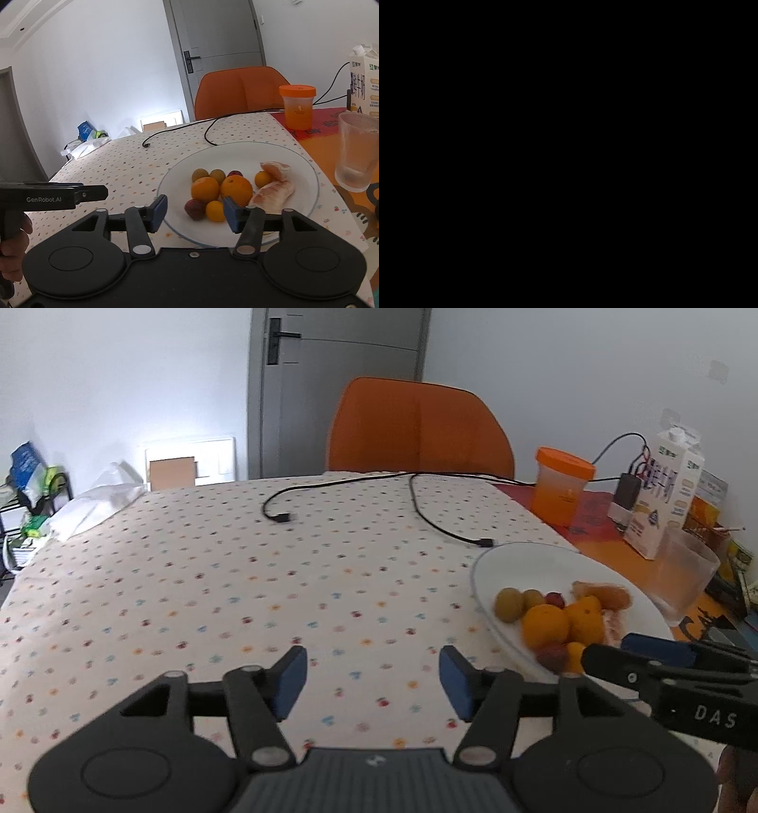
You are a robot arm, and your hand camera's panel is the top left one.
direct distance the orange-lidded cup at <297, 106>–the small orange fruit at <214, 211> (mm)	338
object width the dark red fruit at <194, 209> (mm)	26
